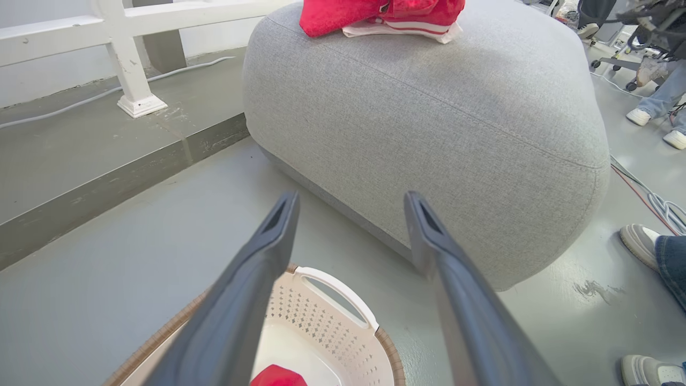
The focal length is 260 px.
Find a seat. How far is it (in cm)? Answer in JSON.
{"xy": [428, 134], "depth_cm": 30.3}
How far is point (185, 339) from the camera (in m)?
0.056
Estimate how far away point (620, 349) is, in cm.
46.2
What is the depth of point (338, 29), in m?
0.350
